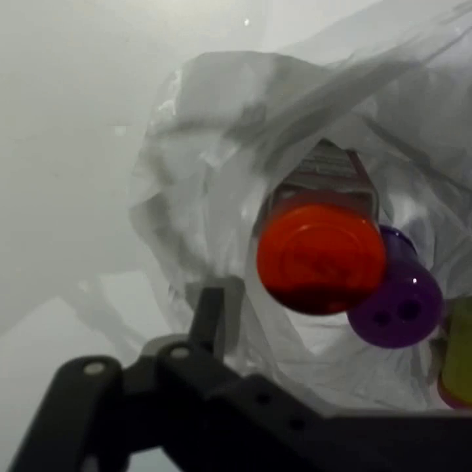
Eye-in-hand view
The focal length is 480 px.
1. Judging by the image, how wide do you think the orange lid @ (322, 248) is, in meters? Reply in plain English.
The span of the orange lid @ (322, 248) from edge to edge is 0.044 meters.
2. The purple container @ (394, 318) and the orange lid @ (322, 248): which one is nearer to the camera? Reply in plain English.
Looking at the purple container @ (394, 318) and the orange lid @ (322, 248), what sits nearer the lens is the orange lid.
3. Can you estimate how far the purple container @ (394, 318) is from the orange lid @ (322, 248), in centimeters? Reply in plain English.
The orange lid @ (322, 248) and the purple container @ (394, 318) sit about 8.7 centimeters from each other.
